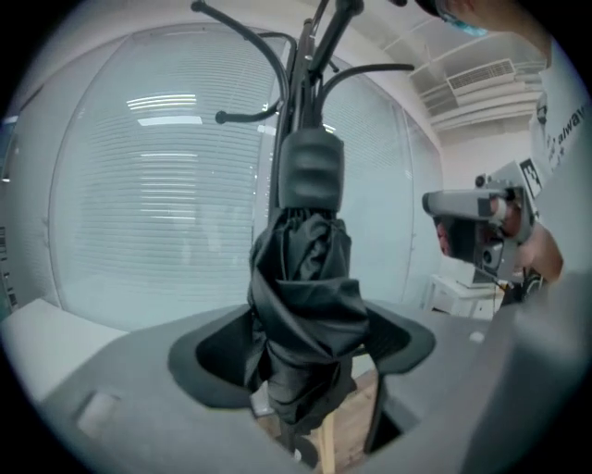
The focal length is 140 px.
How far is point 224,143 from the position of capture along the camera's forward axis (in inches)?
16.83

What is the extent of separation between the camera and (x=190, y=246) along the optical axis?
41.6 cm

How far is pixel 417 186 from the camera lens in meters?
1.085

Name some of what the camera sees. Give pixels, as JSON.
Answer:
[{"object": "black coat rack", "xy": [305, 56]}, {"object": "folded black umbrella", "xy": [310, 306]}]

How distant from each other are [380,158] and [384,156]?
6.0 cm

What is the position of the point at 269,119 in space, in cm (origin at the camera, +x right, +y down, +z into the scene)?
(-12.1, -48.8, 48.0)

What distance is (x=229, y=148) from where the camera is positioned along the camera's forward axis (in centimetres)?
43.8

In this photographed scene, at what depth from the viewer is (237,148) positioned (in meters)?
0.448

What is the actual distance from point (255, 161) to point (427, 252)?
1.833m

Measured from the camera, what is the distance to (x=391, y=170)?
0.886 meters

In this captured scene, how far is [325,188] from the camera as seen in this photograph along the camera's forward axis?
8.1cm

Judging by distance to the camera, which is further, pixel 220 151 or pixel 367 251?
pixel 367 251

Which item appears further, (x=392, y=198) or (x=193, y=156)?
(x=392, y=198)

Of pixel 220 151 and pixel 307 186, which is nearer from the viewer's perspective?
pixel 307 186

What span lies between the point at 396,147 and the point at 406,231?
2.370 ft

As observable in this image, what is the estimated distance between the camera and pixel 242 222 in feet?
1.585

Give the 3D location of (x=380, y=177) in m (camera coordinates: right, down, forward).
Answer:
(0.559, -0.401, 0.831)

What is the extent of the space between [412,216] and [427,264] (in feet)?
2.412
